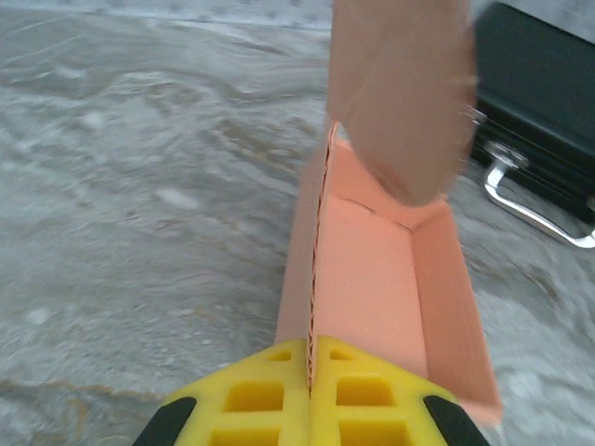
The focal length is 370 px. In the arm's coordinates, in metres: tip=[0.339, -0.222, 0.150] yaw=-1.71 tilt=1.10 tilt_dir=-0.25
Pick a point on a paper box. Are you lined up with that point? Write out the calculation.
Paper box: at (372, 280)
Spot straight below the gripper: (258, 431)
Offset right in the picture ≈ 0.067 m
Offset up in the picture ≈ 0.088 m
Picture right, in the arm's axes = (cos(yaw), sin(yaw)) = (cos(-1.71), sin(-1.71)) = (-0.139, -0.990)
Picture up, in the arm's axes = (-sin(yaw), cos(yaw)) = (0.990, -0.139)
Move = offset right × picture right + offset up × picture up = 0.067 × (-0.139, -0.990) + 0.088 × (0.990, -0.139) = (0.078, -0.079) m
Goal = tip + move = (0.339, -0.222) + (0.078, -0.079) = (0.417, -0.301) m
Length of the move = √(0.078² + (-0.079)²) = 0.111 m
Lined up (within 0.02 m)? 0.111 ≥ 0.02, so no
